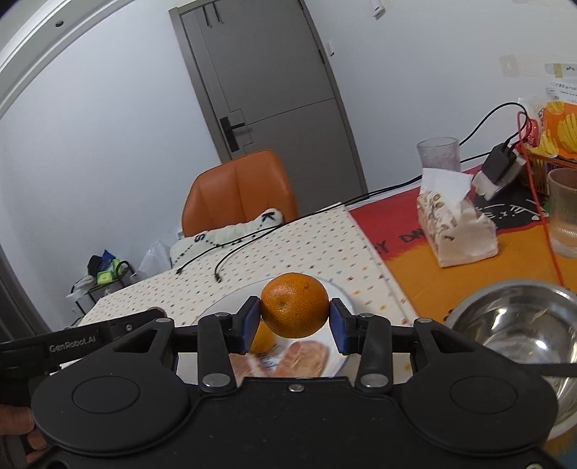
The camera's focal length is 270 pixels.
Question: Would you say the point at <445, 340> lies more than 7 inches from where the camera is?
(A) Yes
(B) No
Answer: B

Question: Tell me how far into the scene the point at <511, 169> sits, measured from the camera.
(A) 7.3 inches
(B) 3.8 inches
(C) 14.0 inches
(D) 27.1 inches
Answer: C

Question: Along the viewing direction, how far away is the point at <87, 148>?
(A) 56.9 inches
(B) 90.9 inches
Answer: A

Question: Distance of the point at <87, 148> relative to the point at <311, 376>?
(A) 83.3 inches
(B) 167.0 inches
Answer: A

